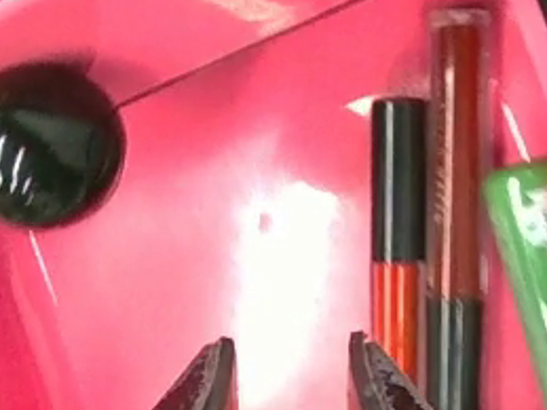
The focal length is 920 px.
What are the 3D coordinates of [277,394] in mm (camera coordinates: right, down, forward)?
(1, 50, 237)

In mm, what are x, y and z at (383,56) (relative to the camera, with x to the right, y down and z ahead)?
(27, -36, 222)

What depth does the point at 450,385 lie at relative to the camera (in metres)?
0.210

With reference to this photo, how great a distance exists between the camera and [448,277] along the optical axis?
0.210 metres

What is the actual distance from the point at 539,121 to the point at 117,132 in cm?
8.9

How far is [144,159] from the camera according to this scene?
0.251 m

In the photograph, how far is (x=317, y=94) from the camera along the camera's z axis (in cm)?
23.0

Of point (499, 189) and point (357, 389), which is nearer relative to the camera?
point (357, 389)

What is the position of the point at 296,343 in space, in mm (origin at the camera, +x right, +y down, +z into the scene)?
(6, 36, 235)

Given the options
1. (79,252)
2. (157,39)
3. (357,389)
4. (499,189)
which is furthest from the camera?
(79,252)

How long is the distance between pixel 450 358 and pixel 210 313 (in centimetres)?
6.8

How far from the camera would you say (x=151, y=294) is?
0.252 meters

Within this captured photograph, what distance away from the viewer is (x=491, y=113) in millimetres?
206

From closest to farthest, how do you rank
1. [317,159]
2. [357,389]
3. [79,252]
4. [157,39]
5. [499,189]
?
[357,389]
[157,39]
[499,189]
[317,159]
[79,252]

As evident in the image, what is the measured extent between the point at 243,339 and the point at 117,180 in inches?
3.35

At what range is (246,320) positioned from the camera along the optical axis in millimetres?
240

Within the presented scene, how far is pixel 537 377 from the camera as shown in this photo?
0.662 ft

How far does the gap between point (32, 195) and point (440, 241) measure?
0.315 ft

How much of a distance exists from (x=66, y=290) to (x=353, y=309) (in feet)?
0.284

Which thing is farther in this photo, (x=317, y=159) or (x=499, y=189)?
(x=317, y=159)

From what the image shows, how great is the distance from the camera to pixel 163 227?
25.0 centimetres

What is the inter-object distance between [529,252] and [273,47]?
0.273ft

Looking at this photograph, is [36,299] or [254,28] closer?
[254,28]
